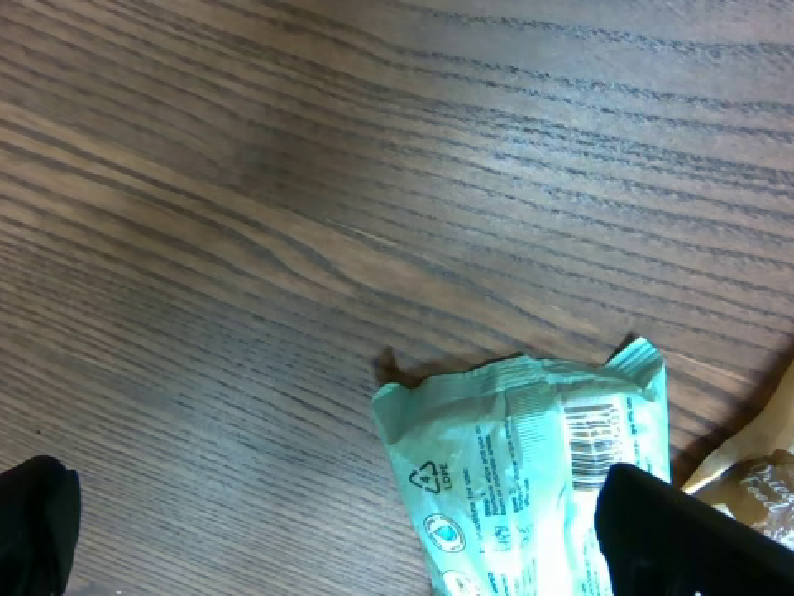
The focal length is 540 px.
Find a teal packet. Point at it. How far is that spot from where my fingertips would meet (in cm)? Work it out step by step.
Where the fingertips would meet: at (321, 489), depth ≈ 9.5 cm
Teal packet: at (508, 436), depth ≈ 14.6 cm
Ahead = object depth − fingertip depth = 14.6 − 9.5 = 5.1 cm
Right of the fingertips ≈ 5.0 cm
Down from the fingertips ≈ 0.4 cm
Straight-line distance = √(ahead² + right² + down²) = √(5.1² + 5.0² + 0.4²) = 7.2 cm
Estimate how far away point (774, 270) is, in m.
0.14
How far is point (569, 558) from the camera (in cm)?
14.8
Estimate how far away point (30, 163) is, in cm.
16.2
